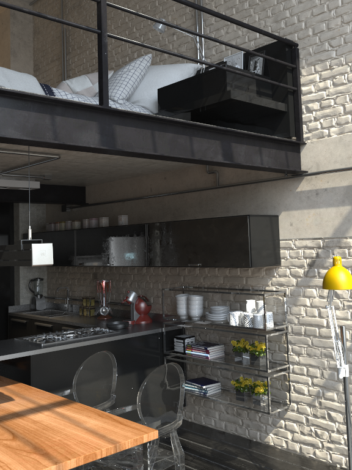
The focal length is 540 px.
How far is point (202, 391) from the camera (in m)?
4.893
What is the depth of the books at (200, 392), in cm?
490.6
